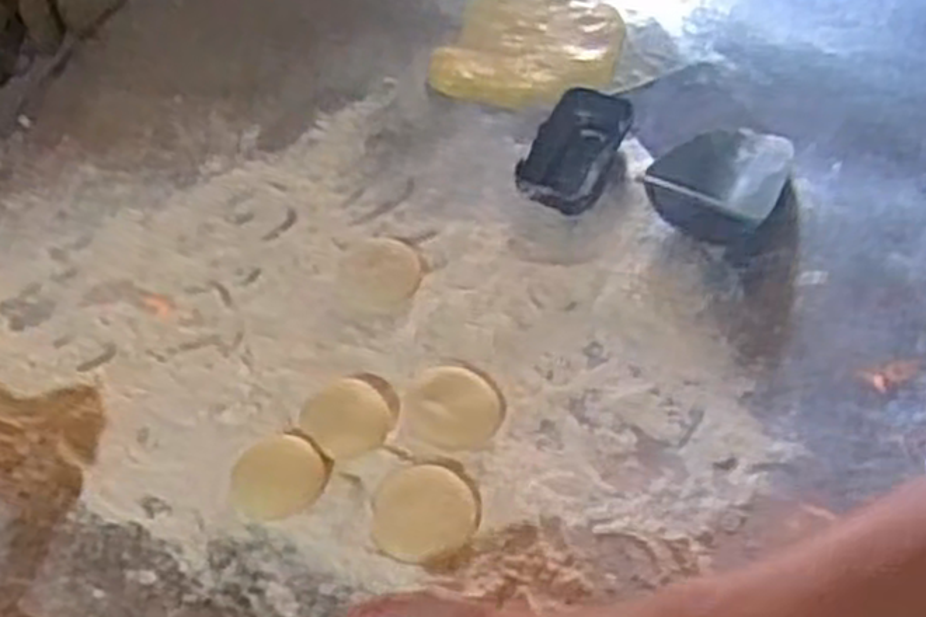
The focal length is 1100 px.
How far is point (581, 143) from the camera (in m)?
0.734
